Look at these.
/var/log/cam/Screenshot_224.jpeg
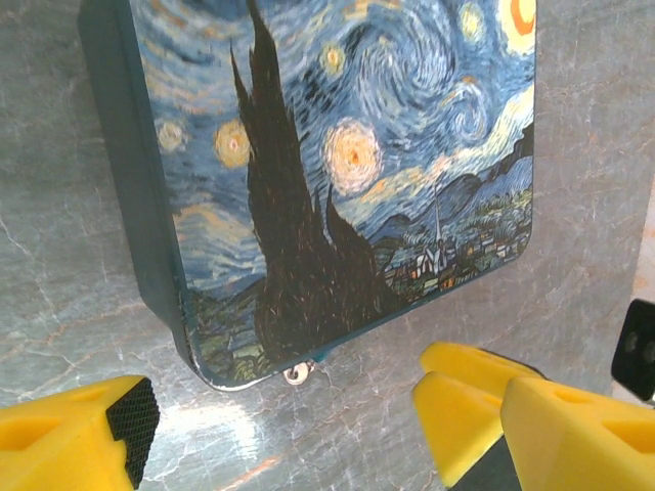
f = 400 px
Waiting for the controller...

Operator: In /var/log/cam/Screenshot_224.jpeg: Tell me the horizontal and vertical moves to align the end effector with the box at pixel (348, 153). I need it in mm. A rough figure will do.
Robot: right: 6 mm; up: 43 mm
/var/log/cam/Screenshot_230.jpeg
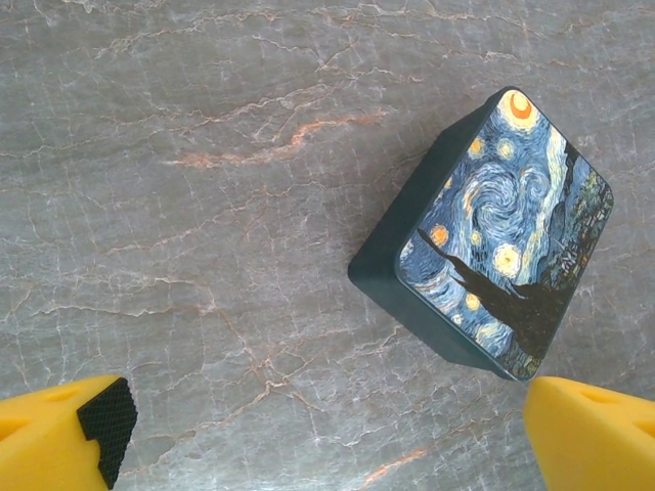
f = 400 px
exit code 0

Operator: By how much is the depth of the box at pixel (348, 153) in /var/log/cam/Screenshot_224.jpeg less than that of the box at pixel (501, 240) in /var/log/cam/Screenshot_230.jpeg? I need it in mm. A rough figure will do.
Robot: 139 mm
